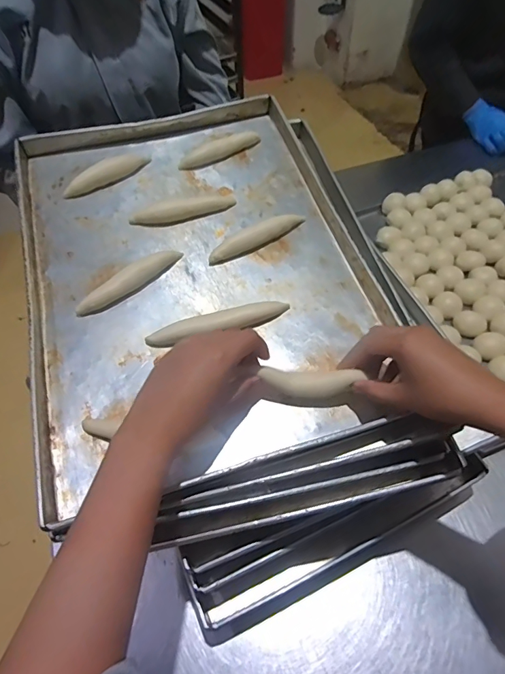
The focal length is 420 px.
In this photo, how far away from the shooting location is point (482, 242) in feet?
2.730

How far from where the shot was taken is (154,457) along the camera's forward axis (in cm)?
30.6

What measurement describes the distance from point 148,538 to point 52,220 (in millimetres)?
438

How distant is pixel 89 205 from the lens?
0.566 metres

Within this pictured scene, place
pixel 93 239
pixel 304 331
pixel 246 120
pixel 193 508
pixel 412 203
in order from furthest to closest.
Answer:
pixel 412 203 > pixel 246 120 > pixel 93 239 > pixel 304 331 > pixel 193 508

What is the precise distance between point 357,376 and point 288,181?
324 millimetres

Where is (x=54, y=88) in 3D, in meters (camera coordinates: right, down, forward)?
(-0.354, -0.444, 0.751)

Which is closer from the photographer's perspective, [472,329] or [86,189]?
[86,189]

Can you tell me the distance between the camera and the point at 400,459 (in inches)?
15.70

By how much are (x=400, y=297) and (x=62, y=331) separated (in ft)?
1.412

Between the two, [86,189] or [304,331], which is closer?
[304,331]

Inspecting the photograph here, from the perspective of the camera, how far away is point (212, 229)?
1.805 feet

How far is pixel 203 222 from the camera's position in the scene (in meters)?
0.555

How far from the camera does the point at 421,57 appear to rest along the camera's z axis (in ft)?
3.777

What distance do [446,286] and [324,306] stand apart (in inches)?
15.51

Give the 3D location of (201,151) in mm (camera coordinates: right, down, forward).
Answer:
(-72, -263, 594)

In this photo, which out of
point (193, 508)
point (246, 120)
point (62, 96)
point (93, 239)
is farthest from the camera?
point (62, 96)

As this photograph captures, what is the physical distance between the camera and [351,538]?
51.7 centimetres

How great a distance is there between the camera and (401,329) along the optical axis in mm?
371

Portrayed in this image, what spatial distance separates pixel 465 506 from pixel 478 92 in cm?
107.7

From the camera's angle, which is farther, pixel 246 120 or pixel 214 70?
pixel 214 70

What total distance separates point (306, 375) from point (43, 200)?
0.437 meters

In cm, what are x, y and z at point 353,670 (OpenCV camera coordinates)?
(11.3, 37.1, 46.7)
